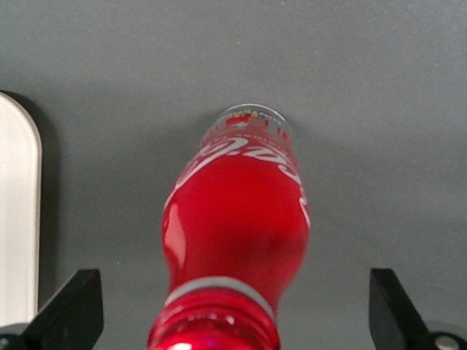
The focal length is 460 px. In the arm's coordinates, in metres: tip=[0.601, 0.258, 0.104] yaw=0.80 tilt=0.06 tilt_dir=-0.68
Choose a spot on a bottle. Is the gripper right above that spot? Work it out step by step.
Bottle: pixel (237, 214)
Going straight down, the gripper lands at: (243, 173)
Error right in the picture ≈ 0.004 m
Error up in the picture ≈ 0.030 m (measured parallel to the ground, though from here the point appears below the landing spot)
Picture right, in the arm's axes = (cos(yaw), sin(yaw)) = (cos(0.80), sin(0.80)) = (0.697, 0.717)
Picture up, in the arm's axes = (-sin(yaw), cos(yaw)) = (-0.717, 0.697)
Move = error right × picture right + error up × picture up = 0.004 × (0.697, 0.717) + 0.030 × (-0.717, 0.697) = (-0.019, 0.024) m
Goal = tip + move = (0.601, 0.258) + (-0.019, 0.024) = (0.582, 0.282) m
Distance to move = √((-0.019)² + 0.024²) = 0.031 m
Lined up (within 0.02 m)? 0.031 ≥ 0.02, so no
